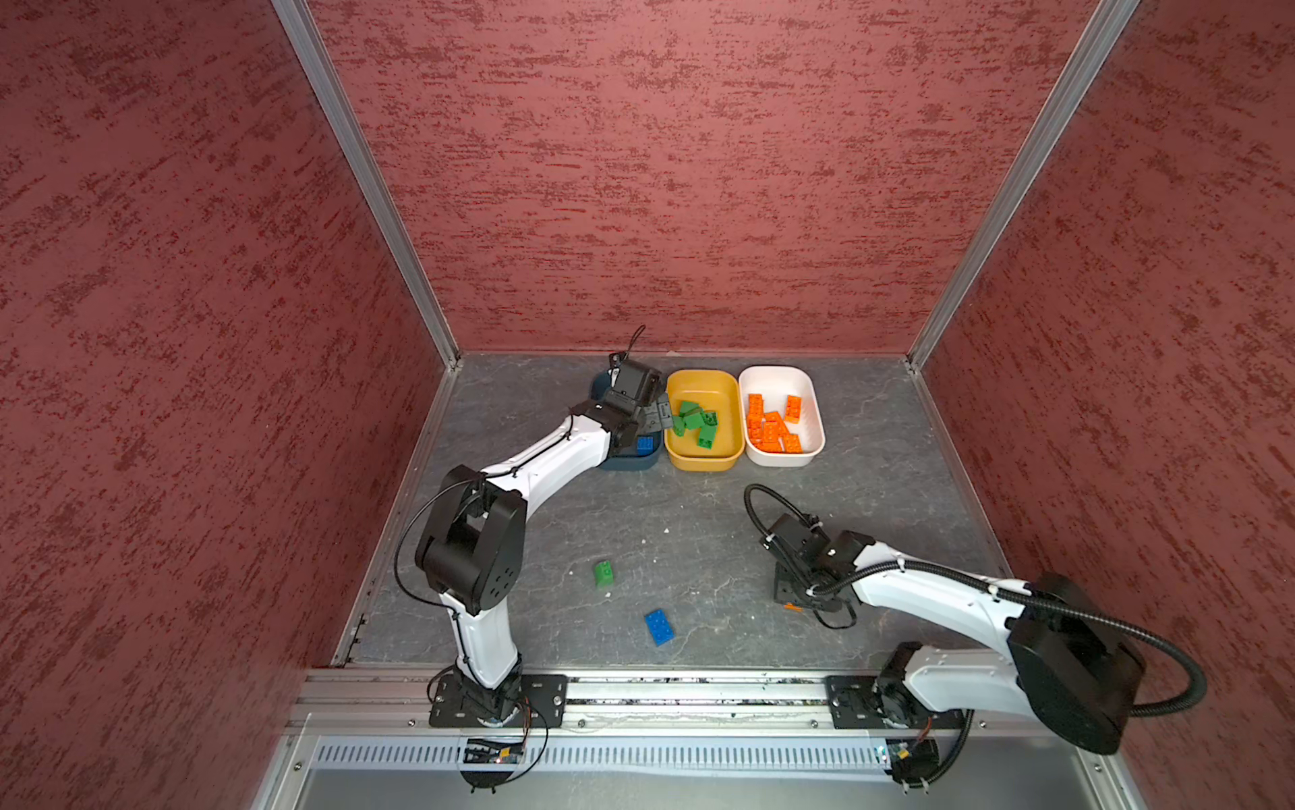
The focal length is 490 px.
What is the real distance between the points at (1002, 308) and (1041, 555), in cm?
47.1
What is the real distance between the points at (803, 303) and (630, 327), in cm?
41.7
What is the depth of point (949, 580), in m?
0.514
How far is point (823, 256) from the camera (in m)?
1.041
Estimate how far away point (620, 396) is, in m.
0.725
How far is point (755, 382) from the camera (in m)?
1.123
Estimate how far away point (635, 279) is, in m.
1.089
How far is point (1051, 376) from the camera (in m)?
0.845
